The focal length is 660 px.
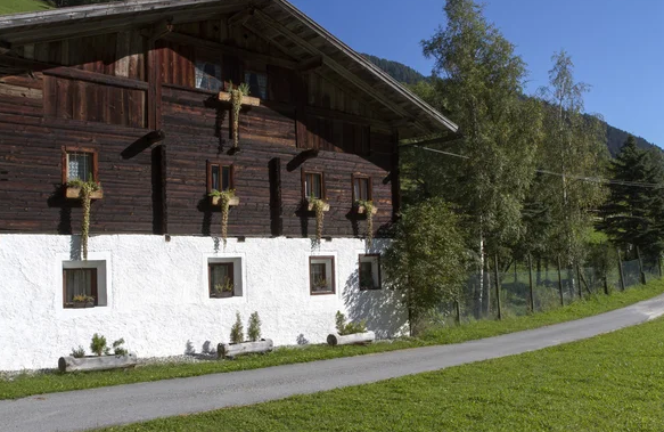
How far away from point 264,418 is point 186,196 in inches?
349

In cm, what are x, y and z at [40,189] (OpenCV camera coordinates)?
(-647, -58, 1471)

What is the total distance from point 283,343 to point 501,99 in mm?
13888

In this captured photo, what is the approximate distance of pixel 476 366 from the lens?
1391 centimetres

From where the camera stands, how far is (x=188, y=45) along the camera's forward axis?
17504mm

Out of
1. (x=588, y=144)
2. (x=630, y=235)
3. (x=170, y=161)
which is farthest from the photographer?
(x=630, y=235)

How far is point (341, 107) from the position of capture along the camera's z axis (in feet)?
68.8

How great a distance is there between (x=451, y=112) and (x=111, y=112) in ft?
48.7

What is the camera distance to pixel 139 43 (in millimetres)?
16578

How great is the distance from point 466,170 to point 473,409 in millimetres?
17314

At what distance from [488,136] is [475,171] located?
57.1 inches

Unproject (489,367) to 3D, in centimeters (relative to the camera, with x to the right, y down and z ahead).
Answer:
(325, 313, 1373)

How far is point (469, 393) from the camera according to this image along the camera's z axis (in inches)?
427

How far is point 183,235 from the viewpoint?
16.8 m

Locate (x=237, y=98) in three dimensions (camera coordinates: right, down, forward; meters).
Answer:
(-2.56, -3.17, 17.93)

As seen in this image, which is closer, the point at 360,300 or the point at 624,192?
the point at 360,300

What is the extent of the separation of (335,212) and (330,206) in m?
0.23

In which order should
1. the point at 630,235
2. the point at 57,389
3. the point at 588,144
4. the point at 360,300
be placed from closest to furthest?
the point at 57,389, the point at 360,300, the point at 588,144, the point at 630,235

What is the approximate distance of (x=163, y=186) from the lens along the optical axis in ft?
54.4

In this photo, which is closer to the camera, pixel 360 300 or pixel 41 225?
pixel 41 225

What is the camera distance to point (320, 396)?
10.8 meters

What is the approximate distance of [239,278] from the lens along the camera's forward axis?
58.4 feet
